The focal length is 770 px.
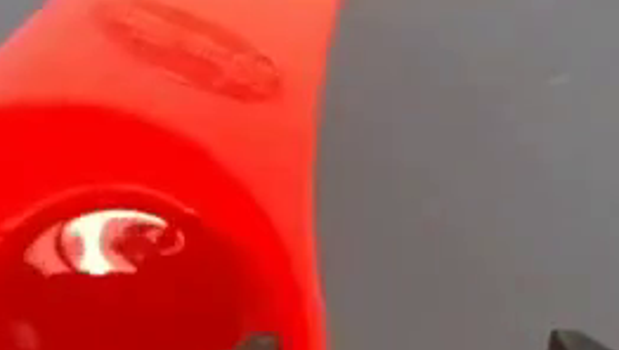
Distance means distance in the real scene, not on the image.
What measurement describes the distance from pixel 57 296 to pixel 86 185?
0.98 inches

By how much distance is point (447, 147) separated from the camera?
0.16 m

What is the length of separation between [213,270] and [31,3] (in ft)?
0.21

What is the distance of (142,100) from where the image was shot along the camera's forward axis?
11.7 centimetres

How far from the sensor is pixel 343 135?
6.37 inches

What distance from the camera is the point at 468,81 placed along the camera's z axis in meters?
0.16

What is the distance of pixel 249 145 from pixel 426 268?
0.192 ft

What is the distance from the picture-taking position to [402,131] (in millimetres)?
162

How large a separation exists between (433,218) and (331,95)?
1.30 inches

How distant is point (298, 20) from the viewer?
0.12 m

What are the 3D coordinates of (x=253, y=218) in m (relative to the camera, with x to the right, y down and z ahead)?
(-0.008, 0.007, 0.119)

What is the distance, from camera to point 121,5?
11.8cm

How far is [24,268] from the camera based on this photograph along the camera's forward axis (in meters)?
0.15

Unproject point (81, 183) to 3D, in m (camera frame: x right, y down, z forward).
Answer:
(-0.042, 0.002, 0.146)

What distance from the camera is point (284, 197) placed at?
0.12 m

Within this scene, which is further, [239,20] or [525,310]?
[525,310]

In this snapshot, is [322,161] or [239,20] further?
[322,161]

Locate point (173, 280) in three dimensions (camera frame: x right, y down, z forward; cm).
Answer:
(-2.7, 2.1, 15.5)

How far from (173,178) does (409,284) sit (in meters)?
0.06
